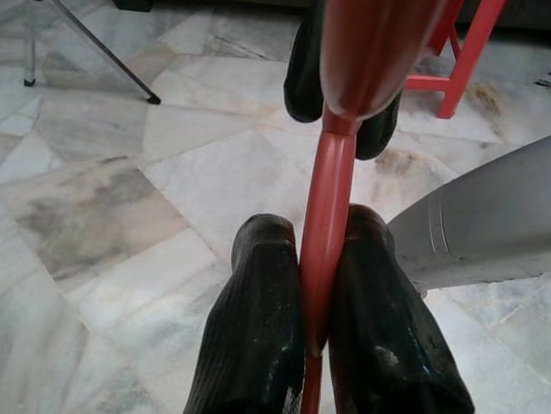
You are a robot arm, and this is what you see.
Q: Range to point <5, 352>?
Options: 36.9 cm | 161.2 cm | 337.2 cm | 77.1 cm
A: 77.1 cm
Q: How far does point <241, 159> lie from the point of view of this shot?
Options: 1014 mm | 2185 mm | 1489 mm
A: 1014 mm
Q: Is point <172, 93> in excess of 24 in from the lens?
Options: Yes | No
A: Yes
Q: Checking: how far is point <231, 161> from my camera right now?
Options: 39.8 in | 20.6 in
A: 39.8 in
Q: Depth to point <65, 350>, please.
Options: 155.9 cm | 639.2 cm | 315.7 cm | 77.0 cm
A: 77.0 cm
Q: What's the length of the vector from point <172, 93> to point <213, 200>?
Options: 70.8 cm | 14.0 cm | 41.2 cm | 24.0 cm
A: 41.2 cm
